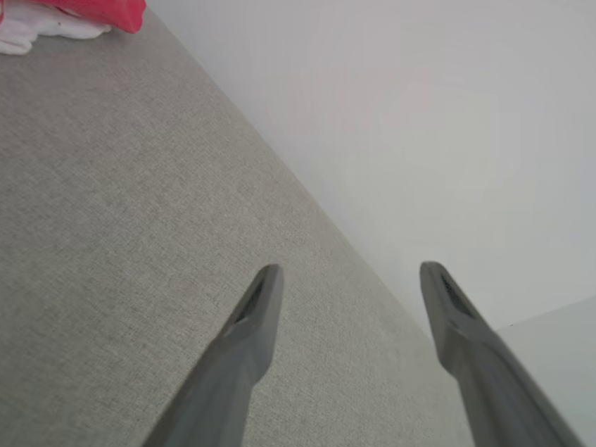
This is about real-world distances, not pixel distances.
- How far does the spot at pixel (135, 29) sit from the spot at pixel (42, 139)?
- around 13.6 centimeters
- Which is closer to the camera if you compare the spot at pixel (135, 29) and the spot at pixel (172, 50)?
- the spot at pixel (135, 29)
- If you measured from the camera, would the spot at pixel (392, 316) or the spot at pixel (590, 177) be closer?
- the spot at pixel (392, 316)
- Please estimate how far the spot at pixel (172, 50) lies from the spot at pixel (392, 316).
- around 37.8 centimeters
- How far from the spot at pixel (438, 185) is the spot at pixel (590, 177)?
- around 26.3 centimeters
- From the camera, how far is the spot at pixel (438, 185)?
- around 57.6 centimeters
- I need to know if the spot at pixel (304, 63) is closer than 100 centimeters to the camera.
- yes
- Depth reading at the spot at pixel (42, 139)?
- around 20.4 centimeters
